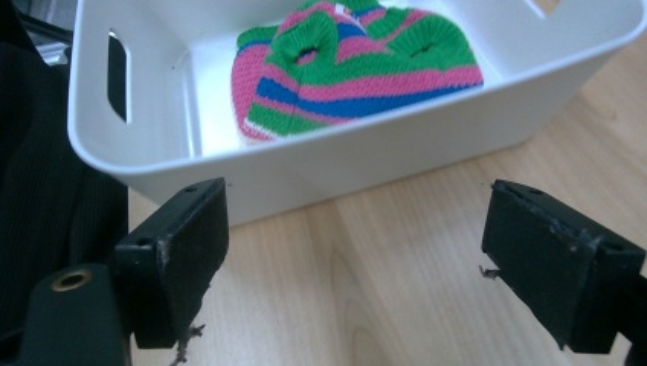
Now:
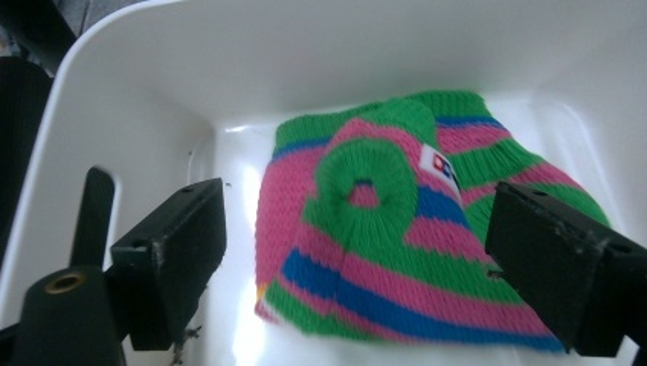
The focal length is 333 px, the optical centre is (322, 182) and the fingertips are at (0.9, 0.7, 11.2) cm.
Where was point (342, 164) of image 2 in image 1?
[288, 43]
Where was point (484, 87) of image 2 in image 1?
out of view
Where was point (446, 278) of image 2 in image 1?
[368, 70]
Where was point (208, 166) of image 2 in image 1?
[188, 74]
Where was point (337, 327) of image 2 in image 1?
[302, 123]
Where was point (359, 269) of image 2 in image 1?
[311, 91]
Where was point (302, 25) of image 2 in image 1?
out of view
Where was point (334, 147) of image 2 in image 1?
[280, 33]
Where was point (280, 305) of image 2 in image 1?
[258, 118]
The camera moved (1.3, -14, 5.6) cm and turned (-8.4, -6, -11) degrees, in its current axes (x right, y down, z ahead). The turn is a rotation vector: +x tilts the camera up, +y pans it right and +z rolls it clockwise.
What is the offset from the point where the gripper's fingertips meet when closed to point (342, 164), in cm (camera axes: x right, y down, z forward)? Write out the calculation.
In image 1: (288, 43)
Lens distortion: small
Without the rotation = (288, 43) rotated by (8.4, 6, 11) degrees = (356, -19)
Shift in y = -19 - 164 = -183 px
Pixels from centre = -19 - 182 = -201 px
Depth = (focal length × move down - pixels from centre × move ahead) / shift = (333 × (-14) - (-201) × 5.6) / (-183) = (-4662 - (-1125.6)) / (-183) = -3536.4 / (-183) = 19.3 cm
Right of the camera = (x - centre x) × depth / focal length = (342 - 322) × 19.3 / 333 = 1.2 cm
Down from the camera = (y - centre y) × depth / focal length = (164 - 182) × 19.3 / 333 = -1.0 cm
Offset = (right, down, depth) - fingertips = (1.2, -1.0, 19.3) - (0.9, 0.7, 11.2) = (0.3, -1.7, 8.1) cm
Is that point where the fingertips would close? no
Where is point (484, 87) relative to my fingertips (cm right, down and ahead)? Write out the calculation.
In image 1: out of view, so can't triangulate
Estimated depth ≈ 21.2 cm
Right of the camera = (x - centre x) × depth / focal length = (484 - 322) × 21.2 / 333 = 10.3 cm
Down from the camera = (y - centre y) × depth / focal length = (87 - 182) × 21.2 / 333 = -6.0 cm
Offset = (right, down, depth) - fingertips = (10.3, -6.0, 21.2) - (0.9, 0.7, 11.2) = (9.4, -6.7, 10.0) cm
Is that point where the fingertips would close? no
